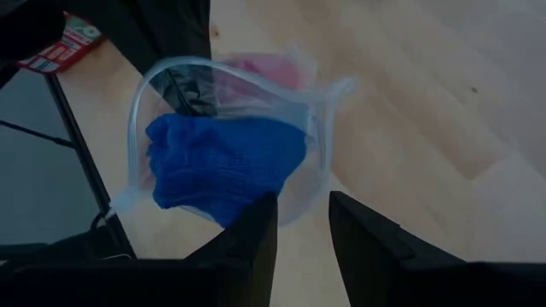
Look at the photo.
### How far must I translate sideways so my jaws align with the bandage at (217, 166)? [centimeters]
Left by 3.4 centimeters.

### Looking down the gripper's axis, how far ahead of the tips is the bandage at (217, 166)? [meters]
Roughly 0.006 meters.

